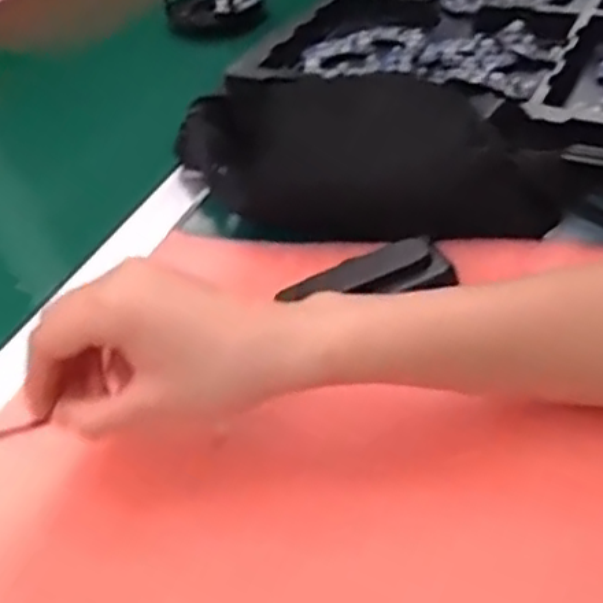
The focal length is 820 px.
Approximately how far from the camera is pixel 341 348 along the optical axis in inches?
14.51

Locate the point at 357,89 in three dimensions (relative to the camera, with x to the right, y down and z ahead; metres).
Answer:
(0.038, -0.137, 0.549)

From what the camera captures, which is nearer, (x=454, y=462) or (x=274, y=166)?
(x=454, y=462)

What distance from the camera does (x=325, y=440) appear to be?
398 millimetres

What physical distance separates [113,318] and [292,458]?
0.107m

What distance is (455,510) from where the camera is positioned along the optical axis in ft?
1.222

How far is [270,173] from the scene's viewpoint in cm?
56.6

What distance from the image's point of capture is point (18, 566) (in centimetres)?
37.3

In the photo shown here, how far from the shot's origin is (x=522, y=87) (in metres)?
0.655

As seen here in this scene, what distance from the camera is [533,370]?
0.375 meters

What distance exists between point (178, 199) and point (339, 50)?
20.1 cm

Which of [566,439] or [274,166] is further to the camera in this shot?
[274,166]

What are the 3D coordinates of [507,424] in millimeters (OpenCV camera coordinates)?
(102, 61, 396)

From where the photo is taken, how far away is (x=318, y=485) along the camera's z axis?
0.386 metres

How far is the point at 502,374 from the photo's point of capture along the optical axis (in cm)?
37.7

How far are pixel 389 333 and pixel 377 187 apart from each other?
18.8 cm

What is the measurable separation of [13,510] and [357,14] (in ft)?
1.870

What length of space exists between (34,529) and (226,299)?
13.6 centimetres

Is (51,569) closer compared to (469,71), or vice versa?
(51,569)

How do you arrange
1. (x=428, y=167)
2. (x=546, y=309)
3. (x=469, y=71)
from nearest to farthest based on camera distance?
(x=546, y=309)
(x=428, y=167)
(x=469, y=71)

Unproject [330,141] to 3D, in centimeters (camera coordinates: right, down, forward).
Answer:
(2.0, -10.1, 53.7)

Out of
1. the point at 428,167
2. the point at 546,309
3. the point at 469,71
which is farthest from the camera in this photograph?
the point at 469,71

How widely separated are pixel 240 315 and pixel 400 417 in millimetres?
95
